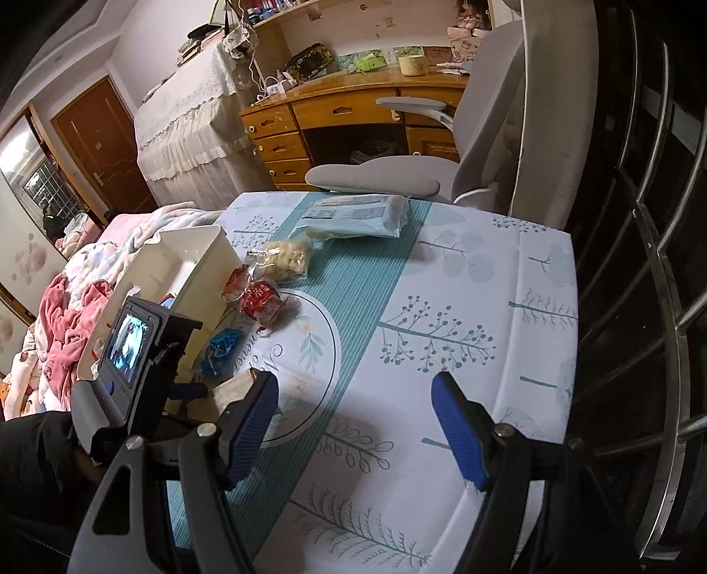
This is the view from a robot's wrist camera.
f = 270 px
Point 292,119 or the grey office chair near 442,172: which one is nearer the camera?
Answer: Looks like the grey office chair near 442,172.
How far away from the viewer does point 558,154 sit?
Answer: Approximately 27.9 cm.
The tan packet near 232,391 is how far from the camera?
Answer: It's roughly 27.6 cm from the lens.
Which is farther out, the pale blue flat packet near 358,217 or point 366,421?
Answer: My answer is the pale blue flat packet near 358,217.
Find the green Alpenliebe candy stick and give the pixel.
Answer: I can't see the green Alpenliebe candy stick here.
